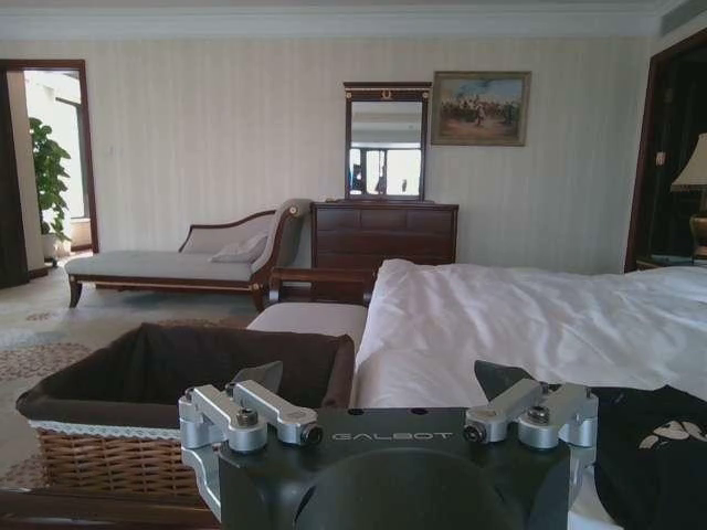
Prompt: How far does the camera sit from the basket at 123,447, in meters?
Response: 0.529 m

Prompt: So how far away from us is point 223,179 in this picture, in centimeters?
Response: 376.2 cm

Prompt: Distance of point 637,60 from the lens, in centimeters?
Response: 346.5 cm

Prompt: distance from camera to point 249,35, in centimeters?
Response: 356.7 cm

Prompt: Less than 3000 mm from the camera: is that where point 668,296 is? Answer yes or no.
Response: yes

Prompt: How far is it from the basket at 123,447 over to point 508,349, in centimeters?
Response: 70.5 cm

